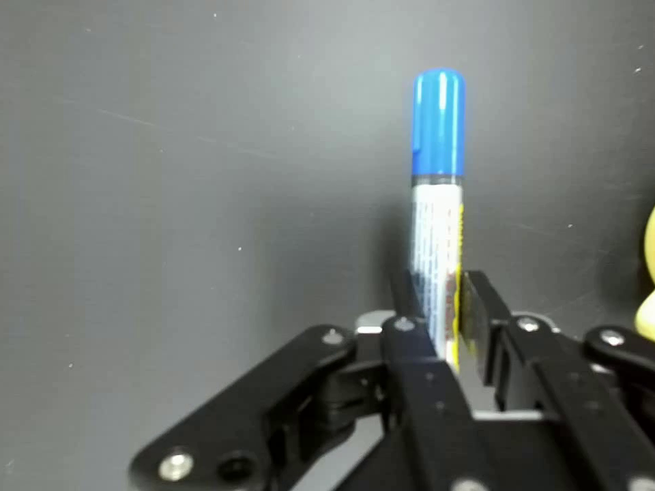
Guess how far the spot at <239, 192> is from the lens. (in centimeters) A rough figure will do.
Its depth is about 28 centimeters.
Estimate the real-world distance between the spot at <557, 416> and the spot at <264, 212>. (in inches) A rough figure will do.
Estimated: 8 inches.
